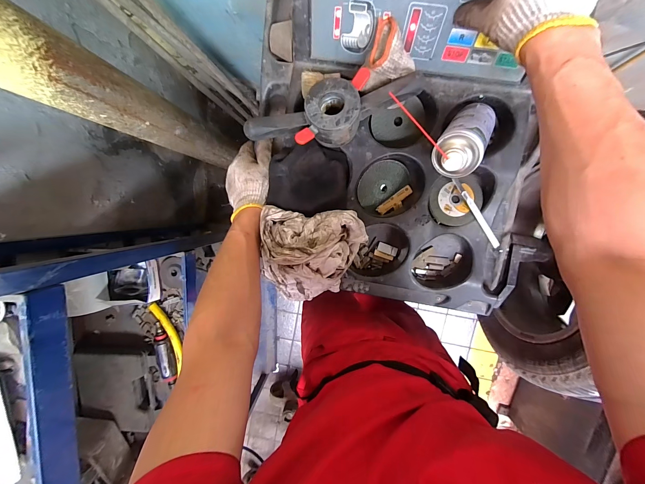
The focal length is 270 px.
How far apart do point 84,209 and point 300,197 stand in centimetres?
69.7

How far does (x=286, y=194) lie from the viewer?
45.7 cm

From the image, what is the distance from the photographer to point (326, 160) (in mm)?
458

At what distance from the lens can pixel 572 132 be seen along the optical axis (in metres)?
0.261

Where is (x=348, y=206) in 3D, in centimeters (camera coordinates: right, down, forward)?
(4.6, -6.3, 48.4)

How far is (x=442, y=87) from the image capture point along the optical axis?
460mm

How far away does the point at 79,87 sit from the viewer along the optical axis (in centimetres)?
44.1

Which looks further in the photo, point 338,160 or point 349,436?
point 338,160

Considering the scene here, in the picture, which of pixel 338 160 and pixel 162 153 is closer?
pixel 338 160

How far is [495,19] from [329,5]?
0.228m

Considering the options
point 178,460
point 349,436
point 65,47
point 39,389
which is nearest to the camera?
point 178,460

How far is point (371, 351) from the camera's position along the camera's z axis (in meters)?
0.506

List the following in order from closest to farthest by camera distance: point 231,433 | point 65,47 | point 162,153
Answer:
point 231,433
point 65,47
point 162,153

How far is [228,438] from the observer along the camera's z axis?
24.2cm

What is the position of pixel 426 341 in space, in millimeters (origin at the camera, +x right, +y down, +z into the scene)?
(233, 221, 608)

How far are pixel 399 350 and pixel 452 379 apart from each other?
3.94 inches

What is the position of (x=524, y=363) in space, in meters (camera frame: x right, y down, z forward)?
(0.458, 0.274, 0.618)

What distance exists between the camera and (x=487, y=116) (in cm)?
42.1

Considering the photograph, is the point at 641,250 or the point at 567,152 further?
the point at 567,152

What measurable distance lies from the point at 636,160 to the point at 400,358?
15.69 inches

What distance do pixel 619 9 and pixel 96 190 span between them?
4.817 feet

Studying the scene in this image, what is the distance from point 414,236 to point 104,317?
83.8 centimetres

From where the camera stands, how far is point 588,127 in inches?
9.95
